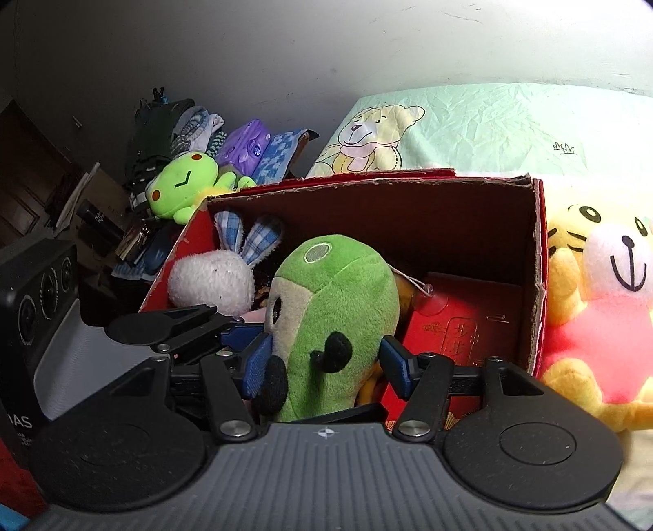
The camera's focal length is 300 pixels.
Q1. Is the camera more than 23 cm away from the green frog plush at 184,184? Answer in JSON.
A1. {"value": true}

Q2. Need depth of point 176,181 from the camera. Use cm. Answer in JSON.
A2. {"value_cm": 44.7}

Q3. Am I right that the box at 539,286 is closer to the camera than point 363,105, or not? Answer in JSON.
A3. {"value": true}

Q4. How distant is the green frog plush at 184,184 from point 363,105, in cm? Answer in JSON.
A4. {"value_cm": 36.1}

